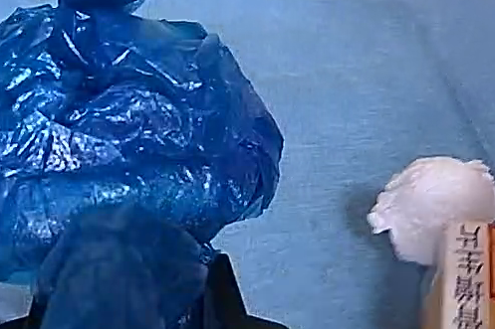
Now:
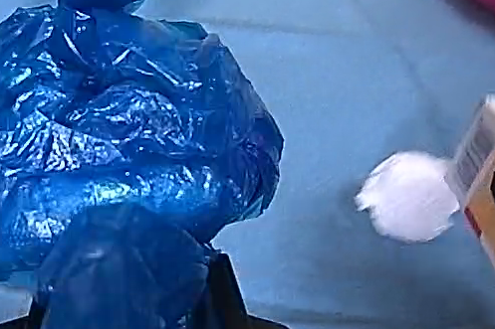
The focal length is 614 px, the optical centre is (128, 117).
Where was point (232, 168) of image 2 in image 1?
on the gripper
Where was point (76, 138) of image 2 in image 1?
moved
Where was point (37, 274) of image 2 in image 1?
on the gripper
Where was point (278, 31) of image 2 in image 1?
out of view
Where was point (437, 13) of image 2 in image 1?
out of view
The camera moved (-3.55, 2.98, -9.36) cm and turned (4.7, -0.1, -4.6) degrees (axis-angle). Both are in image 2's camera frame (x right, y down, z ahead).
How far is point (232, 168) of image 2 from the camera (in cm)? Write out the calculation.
In image 1: it moves with the camera, so can't triangulate
Depth by eye ≈ 10.7 cm
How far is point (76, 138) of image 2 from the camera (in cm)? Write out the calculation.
In image 1: it moved, so can't triangulate
Depth by eye ≈ 9.9 cm
